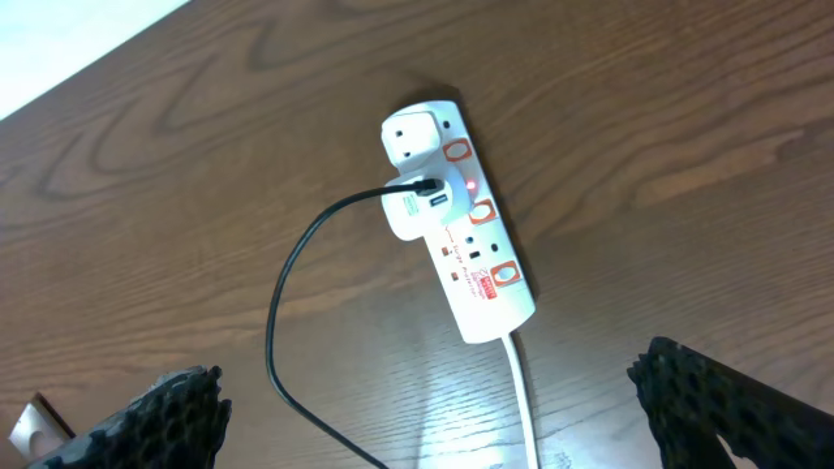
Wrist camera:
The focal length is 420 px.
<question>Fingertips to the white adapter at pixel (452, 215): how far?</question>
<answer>9.5 in away.</answer>
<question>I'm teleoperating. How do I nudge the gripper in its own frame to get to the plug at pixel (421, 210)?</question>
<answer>It's 0.2 in right, 2.0 in down and 9.2 in forward.</answer>
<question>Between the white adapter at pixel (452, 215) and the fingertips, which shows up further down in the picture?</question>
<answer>The fingertips are further down in the picture.</answer>
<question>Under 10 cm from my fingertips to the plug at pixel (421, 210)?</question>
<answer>Nope</answer>
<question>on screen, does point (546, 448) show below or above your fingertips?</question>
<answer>Point (546, 448) appears below the fingertips in the image.</answer>
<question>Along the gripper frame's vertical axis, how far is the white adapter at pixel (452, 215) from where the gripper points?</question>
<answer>Go 2.1 in down.</answer>
